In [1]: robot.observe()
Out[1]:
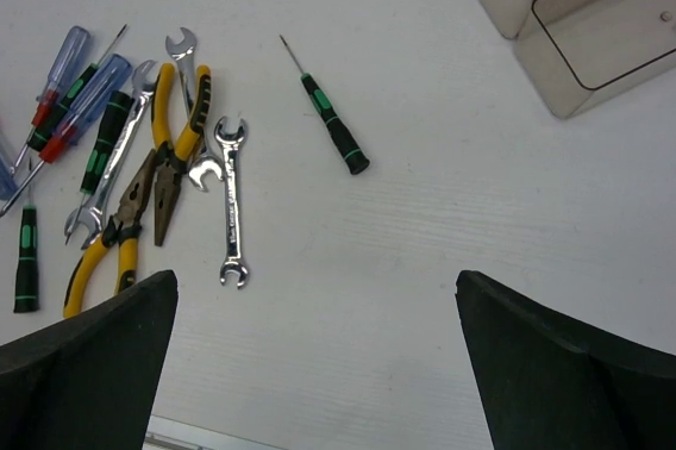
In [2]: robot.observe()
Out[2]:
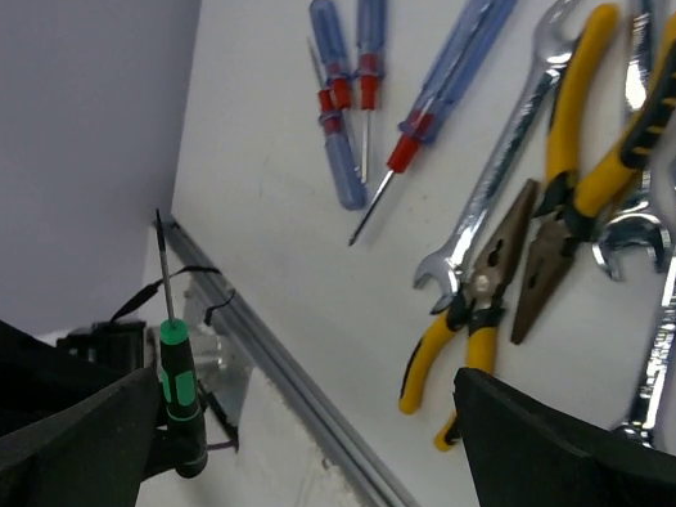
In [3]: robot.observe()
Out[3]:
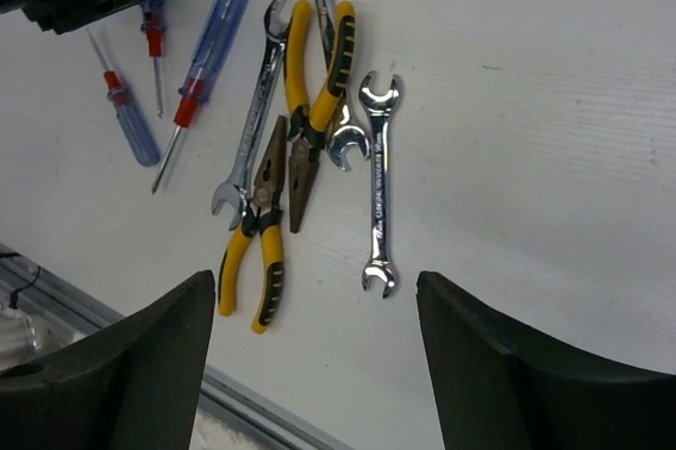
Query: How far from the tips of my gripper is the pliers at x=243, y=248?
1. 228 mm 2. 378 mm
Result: 1. 228 mm
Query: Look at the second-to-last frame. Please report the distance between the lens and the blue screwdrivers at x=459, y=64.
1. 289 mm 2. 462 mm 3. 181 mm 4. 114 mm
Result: 1. 289 mm
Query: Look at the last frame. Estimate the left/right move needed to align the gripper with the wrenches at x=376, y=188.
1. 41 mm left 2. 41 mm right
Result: 2. 41 mm right
